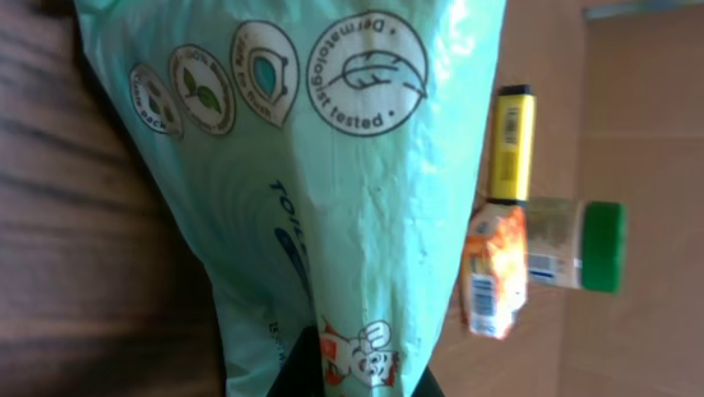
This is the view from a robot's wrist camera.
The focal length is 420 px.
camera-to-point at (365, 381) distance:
6.5 centimetres.
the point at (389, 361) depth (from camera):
6.5 centimetres.
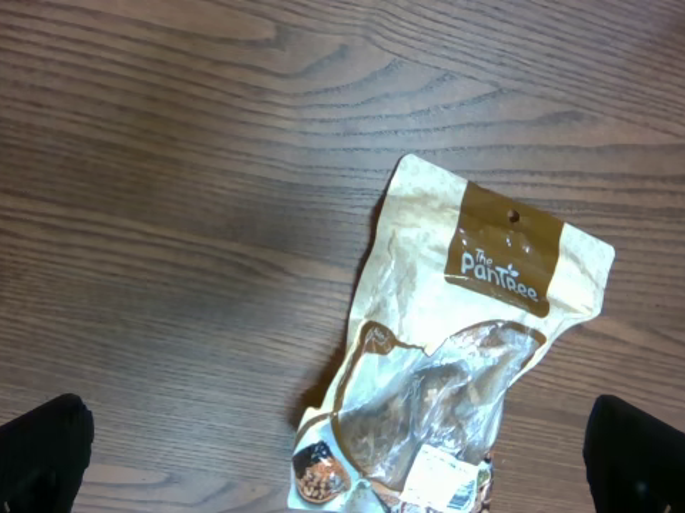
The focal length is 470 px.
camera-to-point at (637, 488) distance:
7.6 centimetres.
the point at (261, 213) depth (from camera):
27.0 centimetres.
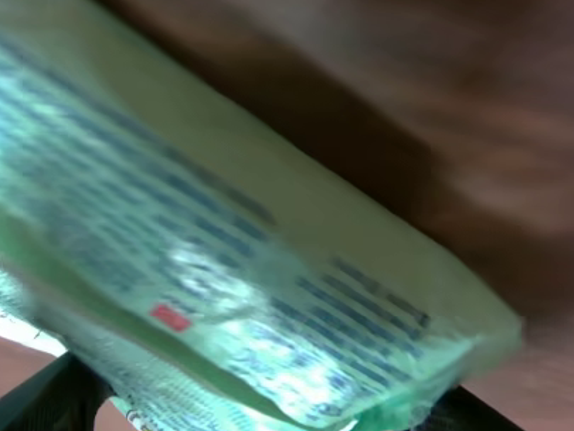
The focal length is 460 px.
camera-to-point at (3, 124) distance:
5.9 centimetres.
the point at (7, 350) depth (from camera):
14.1 centimetres.
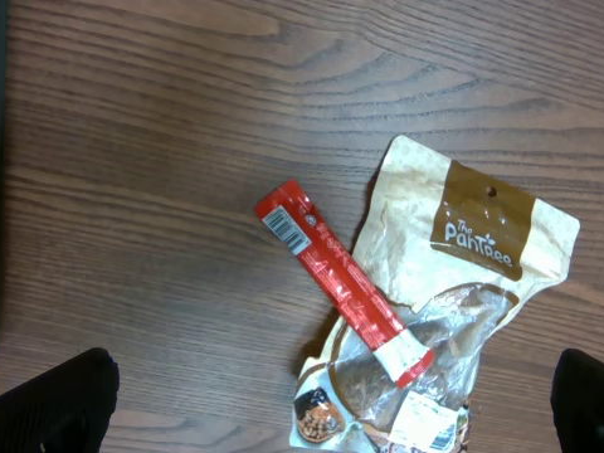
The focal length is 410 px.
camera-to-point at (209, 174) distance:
27.0 centimetres.
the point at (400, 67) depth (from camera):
26.0 centimetres.
